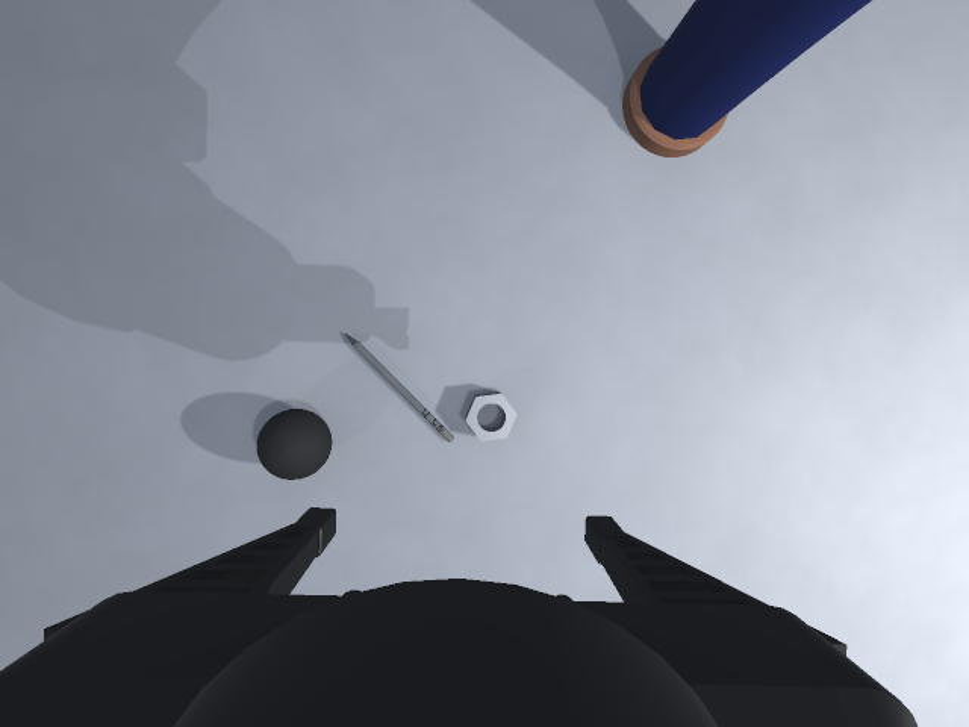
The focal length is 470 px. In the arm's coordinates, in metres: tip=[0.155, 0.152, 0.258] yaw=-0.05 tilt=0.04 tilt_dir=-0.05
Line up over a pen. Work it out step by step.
Pen: pixel (400, 388)
Spot straight below the gripper: (453, 409)
Gap right in the picture ≈ -0.046 m
Gap up in the picture ≈ 0.018 m
Picture right, in the arm's axes = (cos(yaw), sin(yaw)) = (cos(-0.05), sin(-0.05)) = (0.999, -0.050)
Picture up, in the arm's axes = (-sin(yaw), cos(yaw)) = (0.050, 0.999)
Move = gap right × picture right + gap up × picture up = -0.046 × (0.999, -0.050) + 0.018 × (0.050, 0.999) = (-0.045, 0.020) m
Target = tip + move = (0.155, 0.152) + (-0.045, 0.020) = (0.110, 0.172) m
Distance to move = √((-0.045)² + 0.020²) = 0.049 m
Lined up already (within 0.02 m)? 0.049 ≥ 0.02, so no
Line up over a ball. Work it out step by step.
Ball: pixel (294, 444)
Spot straight below the gripper: (453, 409)
Gap right in the picture ≈ -0.119 m
Gap up in the picture ≈ -0.023 m
Picture right, in the arm's axes = (cos(yaw), sin(yaw)) = (cos(-0.05), sin(-0.05)) = (0.999, -0.050)
Picture up, in the arm's axes = (-sin(yaw), cos(yaw)) = (0.050, 0.999)
Move = gap right × picture right + gap up × picture up = -0.119 × (0.999, -0.050) + (-0.023) × (0.050, 0.999) = (-0.120, -0.017) m
Target = tip + move = (0.155, 0.152) + (-0.120, -0.017) = (0.035, 0.135) m
Distance to move = √((-0.120)² + (-0.017)²) = 0.121 m
Lined up already (within 0.02 m)? 0.121 ≥ 0.02, so no
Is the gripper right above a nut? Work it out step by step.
Nut: pixel (491, 430)
Spot straight below the gripper: (453, 409)
Gap right in the picture ≈ 0.034 m
Gap up in the picture ≈ -0.015 m
Picture right, in the arm's axes = (cos(yaw), sin(yaw)) = (cos(-0.05), sin(-0.05)) = (0.999, -0.050)
Picture up, in the arm's axes = (-sin(yaw), cos(yaw)) = (0.050, 0.999)
Move = gap right × picture right + gap up × picture up = 0.034 × (0.999, -0.050) + (-0.015) × (0.050, 0.999) = (0.033, -0.017) m
Target = tip + move = (0.155, 0.152) + (0.033, -0.017) = (0.188, 0.135) m
Distance to move = √(0.033² + (-0.017)²) = 0.037 m
Lined up (within 0.02 m)? 0.037 ≥ 0.02, so no
